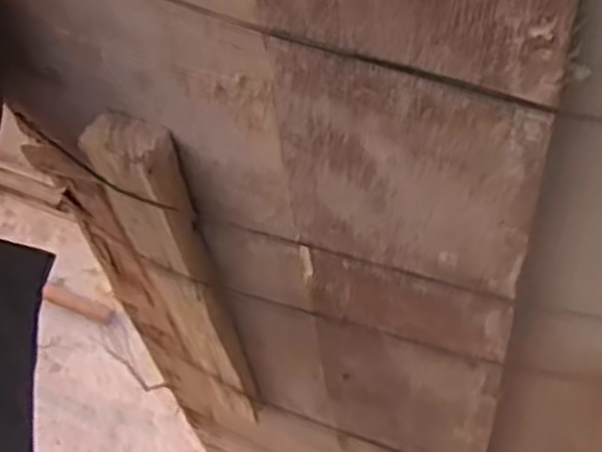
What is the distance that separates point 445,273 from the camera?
0.330 m

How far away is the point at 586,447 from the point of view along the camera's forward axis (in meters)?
0.433

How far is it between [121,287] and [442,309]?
26.3 centimetres

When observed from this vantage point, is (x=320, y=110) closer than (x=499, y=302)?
Yes

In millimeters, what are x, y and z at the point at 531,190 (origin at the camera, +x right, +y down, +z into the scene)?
(78, -12, 269)

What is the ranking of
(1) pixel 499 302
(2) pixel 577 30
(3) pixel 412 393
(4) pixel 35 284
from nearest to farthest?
(2) pixel 577 30
(1) pixel 499 302
(4) pixel 35 284
(3) pixel 412 393

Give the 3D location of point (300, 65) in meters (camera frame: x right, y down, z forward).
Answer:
(0.000, -0.053, 0.267)

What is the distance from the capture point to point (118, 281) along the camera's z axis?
538mm

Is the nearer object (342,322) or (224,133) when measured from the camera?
(224,133)

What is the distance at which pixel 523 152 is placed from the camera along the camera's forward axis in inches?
10.02

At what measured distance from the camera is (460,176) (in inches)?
10.94

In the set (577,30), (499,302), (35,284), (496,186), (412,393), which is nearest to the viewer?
(577,30)

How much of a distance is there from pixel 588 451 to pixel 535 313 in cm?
13.5

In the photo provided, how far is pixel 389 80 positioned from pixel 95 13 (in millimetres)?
128

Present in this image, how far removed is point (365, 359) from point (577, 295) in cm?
13.6

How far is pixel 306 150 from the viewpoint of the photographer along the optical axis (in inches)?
11.84

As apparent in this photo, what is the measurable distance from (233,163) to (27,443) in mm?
162

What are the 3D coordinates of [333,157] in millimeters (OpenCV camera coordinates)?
(12, -26, 298)

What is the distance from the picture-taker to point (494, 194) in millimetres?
277

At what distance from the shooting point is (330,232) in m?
0.341

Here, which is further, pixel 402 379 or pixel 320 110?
pixel 402 379

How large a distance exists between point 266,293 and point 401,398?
9.6 centimetres

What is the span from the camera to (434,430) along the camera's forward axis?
18.30 inches
